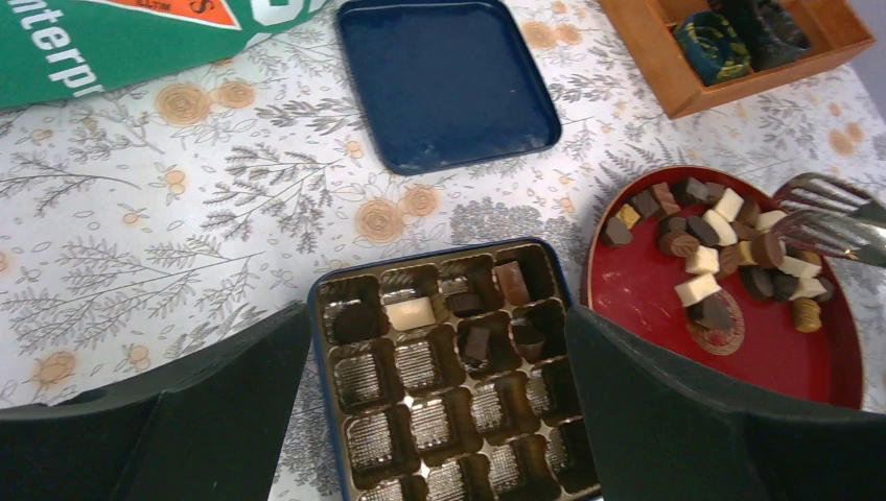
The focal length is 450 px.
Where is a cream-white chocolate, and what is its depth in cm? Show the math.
Position in the image: (702, 286)
Opposite edges: (680, 298), (714, 280)
Apparent span = √((714 − 680)² + (298 − 280)²) = 38 px
Real span ≈ 3.7 cm
Distance = focal length × real span / apparent span = 450 × 3.7 / 38 = 43.8 cm
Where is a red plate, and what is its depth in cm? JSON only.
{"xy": [801, 364], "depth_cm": 43.7}
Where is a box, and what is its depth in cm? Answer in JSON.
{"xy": [644, 20], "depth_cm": 48.8}
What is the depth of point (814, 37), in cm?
56.7
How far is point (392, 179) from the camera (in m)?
0.39
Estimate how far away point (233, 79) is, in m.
0.37
